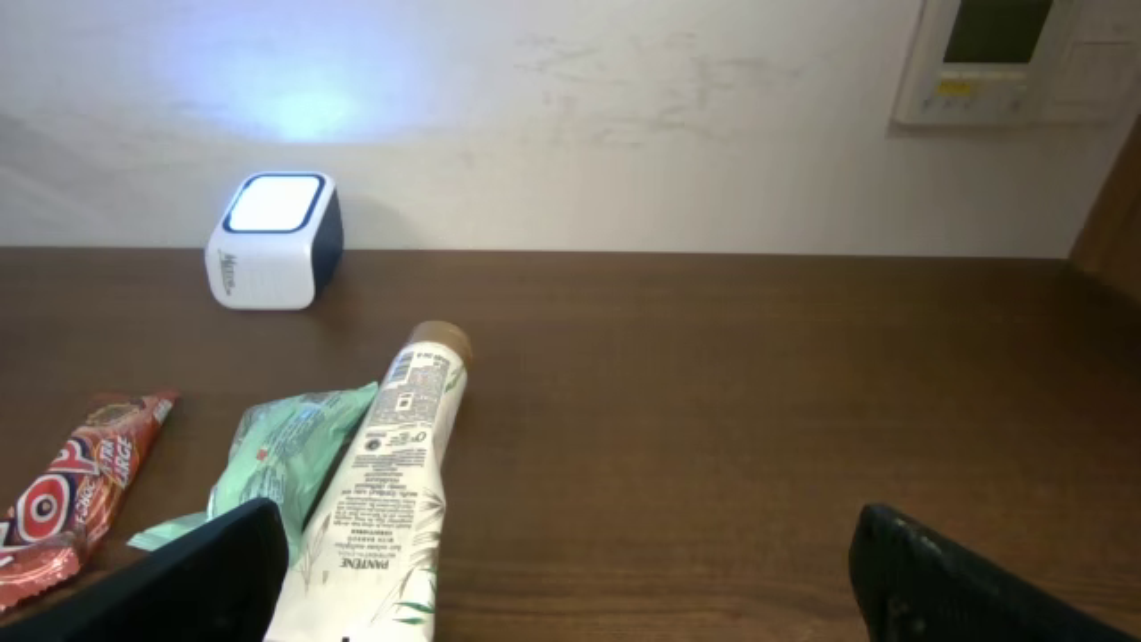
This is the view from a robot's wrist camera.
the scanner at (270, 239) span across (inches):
4.7
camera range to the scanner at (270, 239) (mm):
485
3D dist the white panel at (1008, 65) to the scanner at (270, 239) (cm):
69.2
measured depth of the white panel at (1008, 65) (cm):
54.2
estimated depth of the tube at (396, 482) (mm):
282
